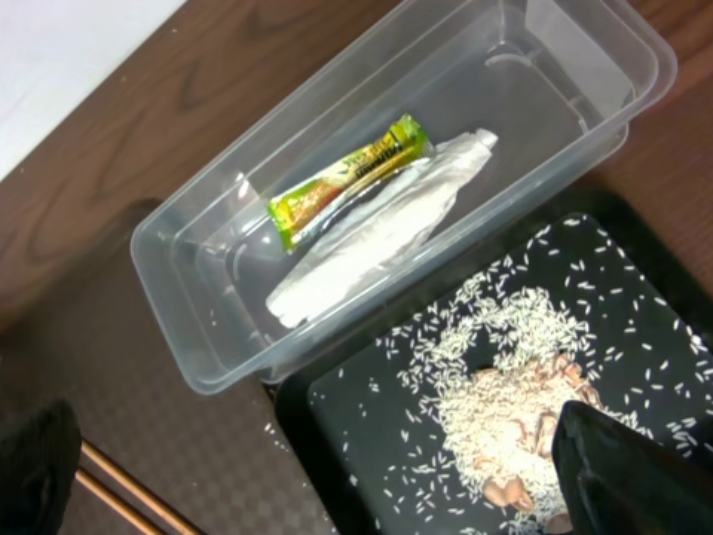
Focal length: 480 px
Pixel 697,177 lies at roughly 32.2 cm from the camera.
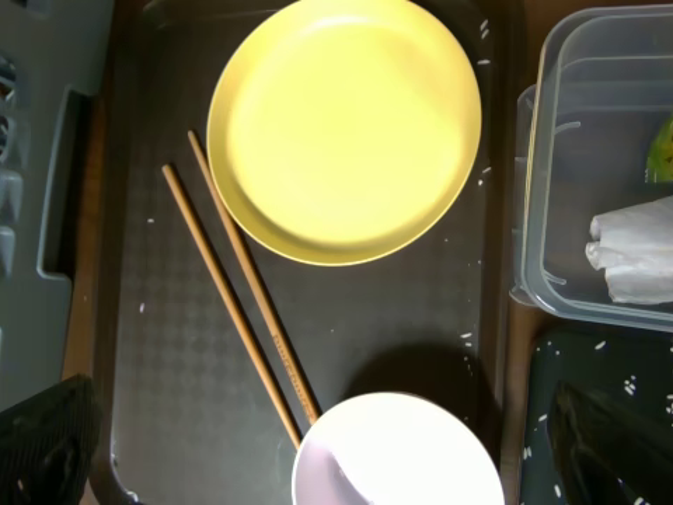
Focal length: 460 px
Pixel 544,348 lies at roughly 28.6 cm from the camera.
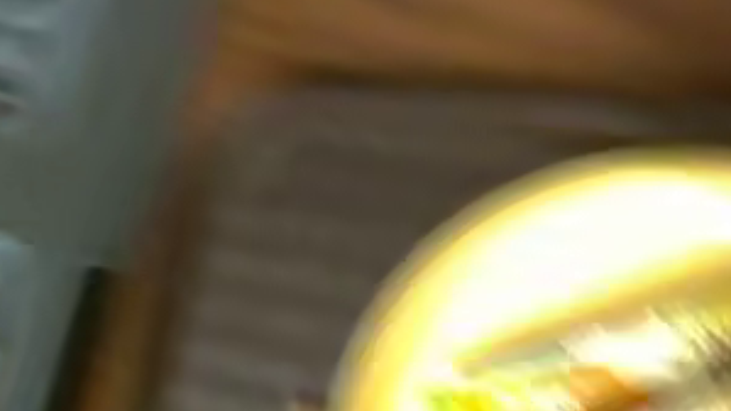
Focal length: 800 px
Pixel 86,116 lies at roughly 29.9 cm from the camera.
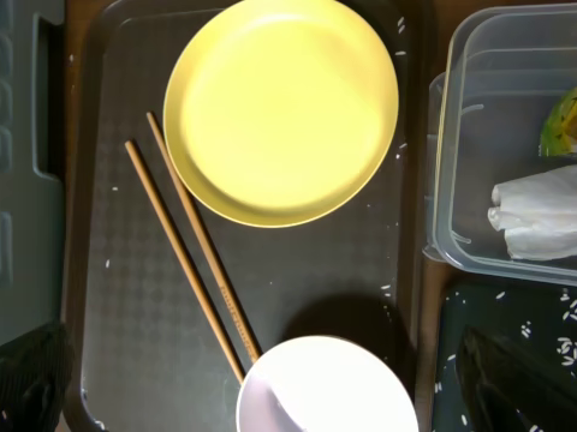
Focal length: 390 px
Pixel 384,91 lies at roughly 29.4 cm from the camera.
